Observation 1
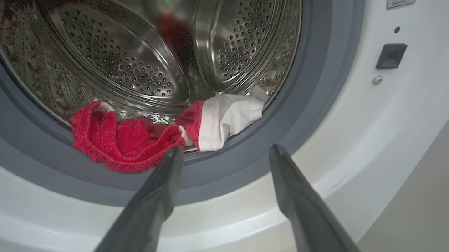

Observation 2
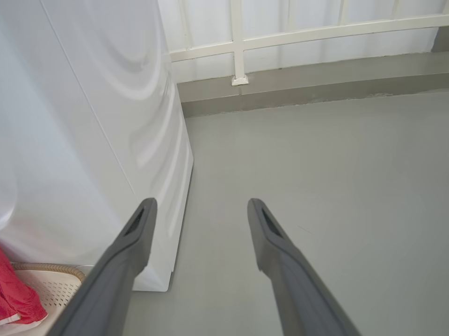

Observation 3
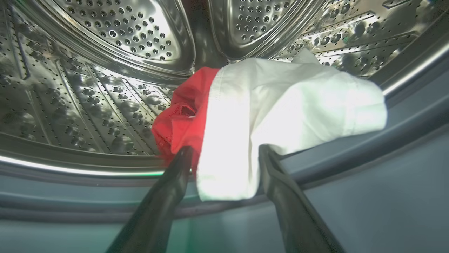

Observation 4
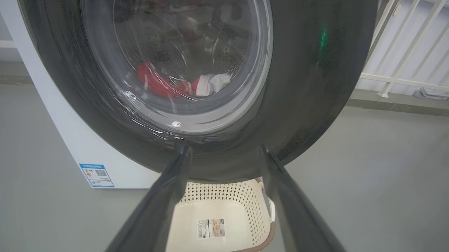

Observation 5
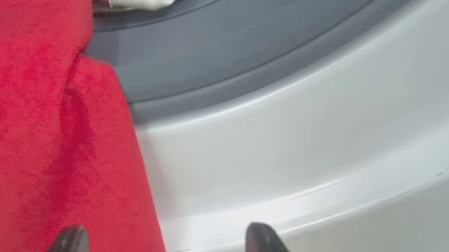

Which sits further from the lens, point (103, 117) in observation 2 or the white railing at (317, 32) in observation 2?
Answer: white railing at (317, 32) in observation 2
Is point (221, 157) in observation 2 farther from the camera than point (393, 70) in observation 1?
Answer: Yes.
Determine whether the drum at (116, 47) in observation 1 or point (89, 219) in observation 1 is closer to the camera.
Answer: point (89, 219) in observation 1
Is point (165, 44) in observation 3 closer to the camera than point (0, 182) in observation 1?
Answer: No.
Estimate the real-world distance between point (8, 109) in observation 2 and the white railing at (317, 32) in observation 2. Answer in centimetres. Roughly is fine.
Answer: 114
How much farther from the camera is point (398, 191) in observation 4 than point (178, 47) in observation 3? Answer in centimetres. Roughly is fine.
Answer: 39
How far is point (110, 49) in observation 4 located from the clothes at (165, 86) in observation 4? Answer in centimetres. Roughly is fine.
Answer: 13
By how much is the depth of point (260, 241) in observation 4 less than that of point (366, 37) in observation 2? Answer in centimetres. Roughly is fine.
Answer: 76
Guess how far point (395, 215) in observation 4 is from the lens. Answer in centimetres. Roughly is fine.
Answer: 61
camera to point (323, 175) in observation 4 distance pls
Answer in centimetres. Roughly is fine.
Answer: 74
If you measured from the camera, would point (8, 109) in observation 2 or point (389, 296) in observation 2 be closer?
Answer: point (8, 109) in observation 2
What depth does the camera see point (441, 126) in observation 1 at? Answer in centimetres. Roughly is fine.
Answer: 23
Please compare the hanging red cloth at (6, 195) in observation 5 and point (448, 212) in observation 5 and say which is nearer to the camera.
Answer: hanging red cloth at (6, 195) in observation 5
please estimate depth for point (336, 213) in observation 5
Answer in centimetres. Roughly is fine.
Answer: 21
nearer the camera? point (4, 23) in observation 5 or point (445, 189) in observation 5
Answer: point (4, 23) in observation 5
